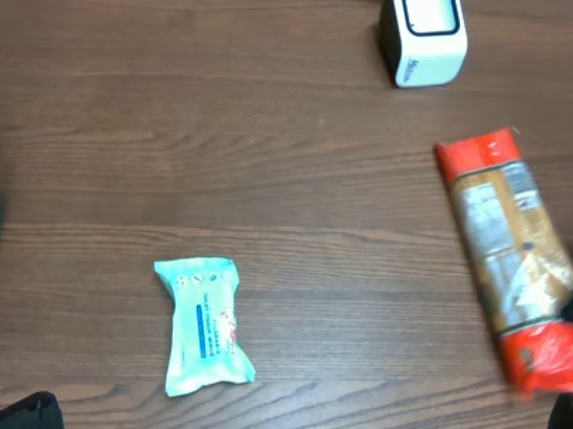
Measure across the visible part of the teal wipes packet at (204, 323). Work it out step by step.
Real size ≈ 11.7 cm
Endpoints: (199, 259), (210, 383)
Size in pixels = √((210 - 199)² + (383 - 259)²) = 124 px
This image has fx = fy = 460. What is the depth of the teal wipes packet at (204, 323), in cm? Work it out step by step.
Depth = focal length × real size / size in pixels = 460 × 11.7 / 124 = 43.4 cm
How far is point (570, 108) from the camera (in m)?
0.624
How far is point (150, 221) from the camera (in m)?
0.482
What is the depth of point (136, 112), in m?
0.534
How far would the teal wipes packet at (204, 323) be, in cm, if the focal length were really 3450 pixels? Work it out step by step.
Depth = focal length × real size / size in pixels = 3450 × 11.7 / 124 = 325.5 cm
